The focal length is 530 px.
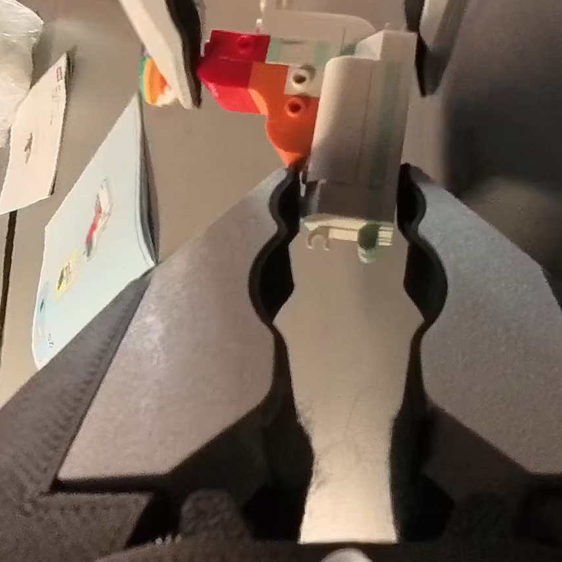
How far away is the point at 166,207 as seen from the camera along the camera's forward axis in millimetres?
289

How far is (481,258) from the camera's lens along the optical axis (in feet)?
0.310

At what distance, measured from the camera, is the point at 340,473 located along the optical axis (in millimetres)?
170

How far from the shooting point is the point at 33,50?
21.12 inches

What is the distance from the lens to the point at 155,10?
0.123m

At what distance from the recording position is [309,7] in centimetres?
20.7

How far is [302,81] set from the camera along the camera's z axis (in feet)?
0.437
